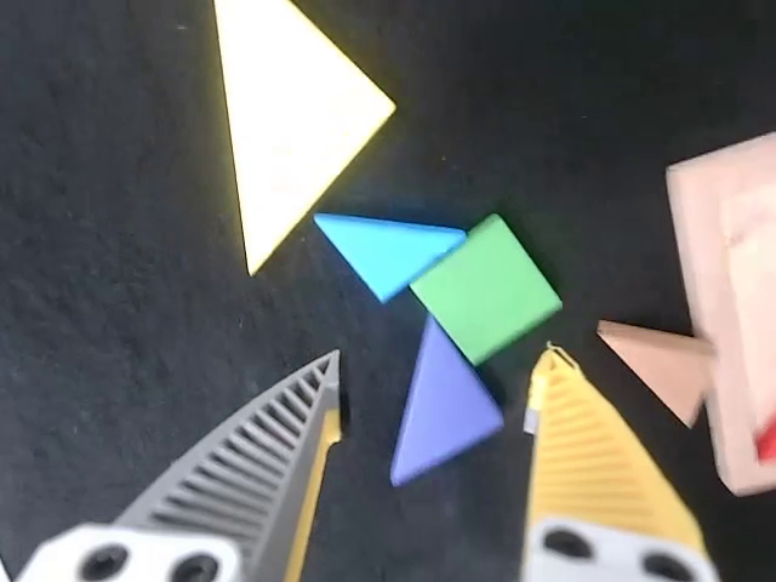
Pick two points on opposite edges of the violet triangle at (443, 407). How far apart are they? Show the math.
Physical size ≈ 3.2 cm
Opposite edges: (408, 399), (502, 422)
Size in pixels = sqrt((502 - 408)^2 + (422 - 399)^2) = 97 px
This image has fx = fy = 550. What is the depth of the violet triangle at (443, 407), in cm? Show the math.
Distance from the camera = focal length * physical size / size in pixels = 550 * 3.2 / 97 = 18.1 cm
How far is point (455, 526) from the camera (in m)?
0.211
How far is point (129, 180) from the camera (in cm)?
17.2
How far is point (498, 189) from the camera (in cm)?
16.8
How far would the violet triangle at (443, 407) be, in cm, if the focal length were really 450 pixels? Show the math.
Distance from the camera = focal length * physical size / size in pixels = 450 * 3.2 / 97 = 14.8 cm
